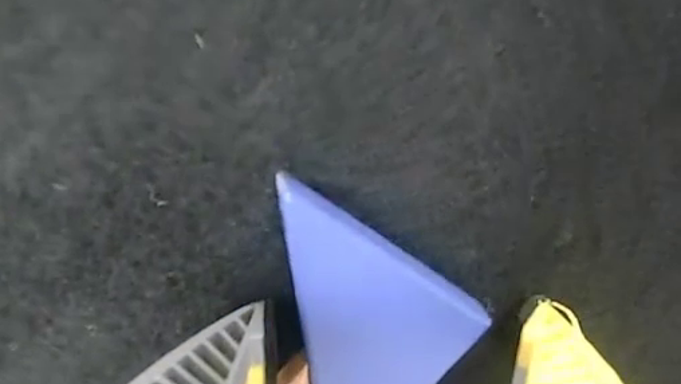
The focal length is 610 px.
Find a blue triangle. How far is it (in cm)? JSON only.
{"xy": [386, 325], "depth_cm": 10.4}
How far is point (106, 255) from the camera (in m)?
0.104
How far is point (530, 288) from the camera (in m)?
0.113
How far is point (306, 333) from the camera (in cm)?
10.5
